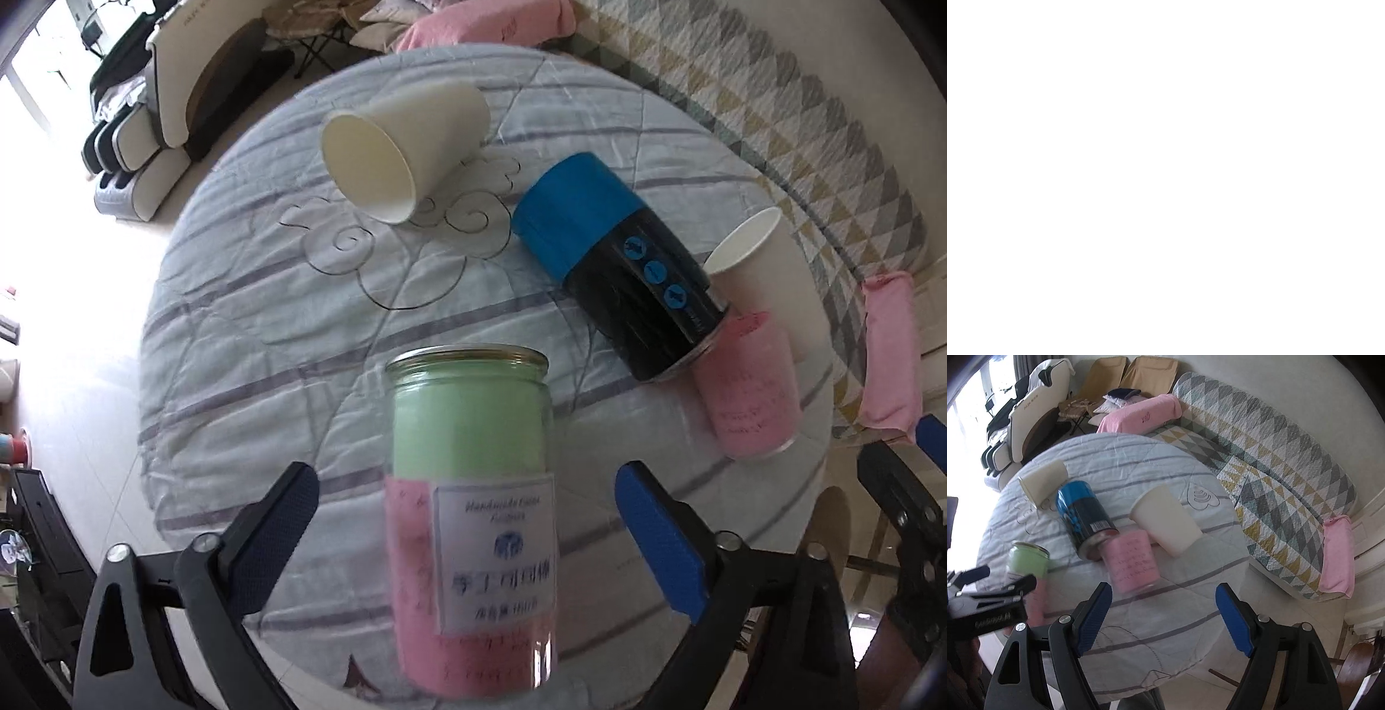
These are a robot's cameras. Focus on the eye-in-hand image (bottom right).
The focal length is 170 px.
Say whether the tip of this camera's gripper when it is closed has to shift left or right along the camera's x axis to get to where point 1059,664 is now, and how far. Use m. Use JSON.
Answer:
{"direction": "left", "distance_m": 0.044}

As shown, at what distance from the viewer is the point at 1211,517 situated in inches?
11.20

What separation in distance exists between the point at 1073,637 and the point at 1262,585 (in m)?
1.200

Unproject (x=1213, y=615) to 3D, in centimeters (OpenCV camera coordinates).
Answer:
(7.4, 10.7, 22.1)

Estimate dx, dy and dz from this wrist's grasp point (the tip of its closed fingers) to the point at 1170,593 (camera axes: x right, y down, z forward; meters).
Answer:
(0.010, 0.035, 0.098)

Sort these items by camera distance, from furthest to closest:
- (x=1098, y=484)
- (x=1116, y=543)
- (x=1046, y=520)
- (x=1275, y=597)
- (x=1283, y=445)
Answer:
(x=1275, y=597) → (x=1283, y=445) → (x=1098, y=484) → (x=1046, y=520) → (x=1116, y=543)

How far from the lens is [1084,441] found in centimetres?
34.1

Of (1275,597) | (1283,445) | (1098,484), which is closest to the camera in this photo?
(1098,484)

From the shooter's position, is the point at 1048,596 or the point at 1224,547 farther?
the point at 1224,547

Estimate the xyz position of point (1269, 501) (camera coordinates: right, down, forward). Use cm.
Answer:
(61.3, -23.7, 81.0)

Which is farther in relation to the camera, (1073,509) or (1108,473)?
(1108,473)

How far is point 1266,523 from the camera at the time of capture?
0.730 meters

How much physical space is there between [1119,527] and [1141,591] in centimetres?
10.3

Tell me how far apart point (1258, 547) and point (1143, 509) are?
0.748 metres

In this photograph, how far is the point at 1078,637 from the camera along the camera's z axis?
0.215ft

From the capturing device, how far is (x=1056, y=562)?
223 mm

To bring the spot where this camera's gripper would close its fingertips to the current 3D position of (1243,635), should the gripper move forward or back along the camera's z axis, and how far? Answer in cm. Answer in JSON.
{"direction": "back", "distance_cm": 5.8}

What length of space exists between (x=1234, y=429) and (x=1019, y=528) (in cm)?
120.0

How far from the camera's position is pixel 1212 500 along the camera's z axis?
0.988 ft

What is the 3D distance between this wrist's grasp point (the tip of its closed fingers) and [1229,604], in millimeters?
53

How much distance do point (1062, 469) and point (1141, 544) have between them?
21.8 cm

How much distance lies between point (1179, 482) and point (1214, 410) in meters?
0.969

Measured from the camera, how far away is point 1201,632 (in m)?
0.210

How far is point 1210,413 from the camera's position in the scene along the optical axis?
852mm

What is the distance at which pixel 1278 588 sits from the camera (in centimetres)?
98.8

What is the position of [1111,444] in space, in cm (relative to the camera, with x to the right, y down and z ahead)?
(-12.3, -23.3, 34.1)

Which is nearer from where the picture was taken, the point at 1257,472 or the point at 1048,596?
the point at 1048,596
